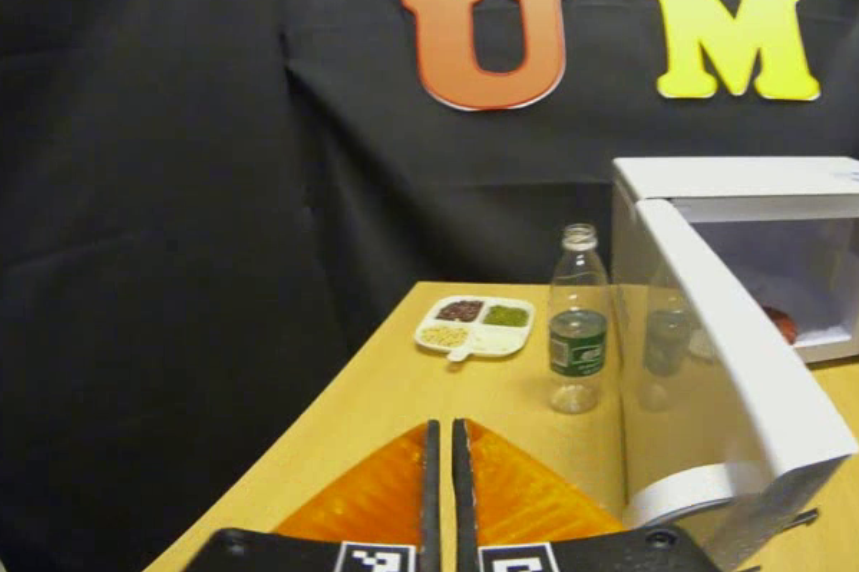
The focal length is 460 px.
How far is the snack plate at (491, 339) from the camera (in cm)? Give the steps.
Actual size ≈ 15.0 cm
Opposite edges: (416, 329), (531, 329)
Size in pixels = 531 − 416 = 115 px
Depth = focal length × actual size / size in pixels = 460 × 15.0 / 115 = 60.0 cm
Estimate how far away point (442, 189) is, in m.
0.81
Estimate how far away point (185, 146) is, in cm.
62.0
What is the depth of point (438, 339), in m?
0.56
